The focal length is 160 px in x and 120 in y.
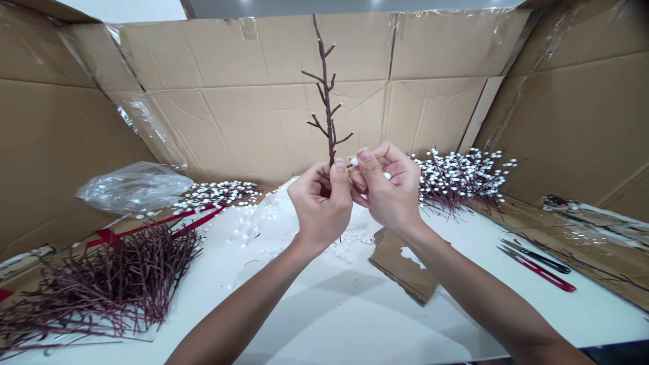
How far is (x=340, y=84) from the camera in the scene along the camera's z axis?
0.49 meters

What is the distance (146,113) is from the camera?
48.3cm

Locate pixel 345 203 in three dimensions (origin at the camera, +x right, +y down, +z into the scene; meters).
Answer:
(0.013, 0.026, 0.139)

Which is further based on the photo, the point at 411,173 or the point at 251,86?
the point at 251,86

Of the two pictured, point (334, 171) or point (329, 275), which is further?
point (329, 275)

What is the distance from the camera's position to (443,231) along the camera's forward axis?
1.306 feet

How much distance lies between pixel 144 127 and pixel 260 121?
0.35 metres

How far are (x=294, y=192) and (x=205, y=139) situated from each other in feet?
2.03

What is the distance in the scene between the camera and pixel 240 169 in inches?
25.03

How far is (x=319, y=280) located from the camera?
0.29m

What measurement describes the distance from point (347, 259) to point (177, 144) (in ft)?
2.34

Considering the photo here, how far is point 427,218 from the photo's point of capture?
44.0 cm

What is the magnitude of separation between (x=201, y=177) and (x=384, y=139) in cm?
74.0

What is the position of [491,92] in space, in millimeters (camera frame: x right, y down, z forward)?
(517, -376, 524)

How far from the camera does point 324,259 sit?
0.33 meters

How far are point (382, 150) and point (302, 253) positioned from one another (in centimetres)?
14.9

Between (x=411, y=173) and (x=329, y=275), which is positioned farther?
(x=329, y=275)

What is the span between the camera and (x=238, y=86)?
18.56 inches

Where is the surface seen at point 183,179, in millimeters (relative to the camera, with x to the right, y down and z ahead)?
(-474, -3, 529)

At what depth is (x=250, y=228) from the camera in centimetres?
42.4

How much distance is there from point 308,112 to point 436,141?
1.619 feet

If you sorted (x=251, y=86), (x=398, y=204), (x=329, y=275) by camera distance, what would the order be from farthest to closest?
(x=251, y=86), (x=329, y=275), (x=398, y=204)

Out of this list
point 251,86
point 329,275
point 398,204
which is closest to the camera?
point 398,204
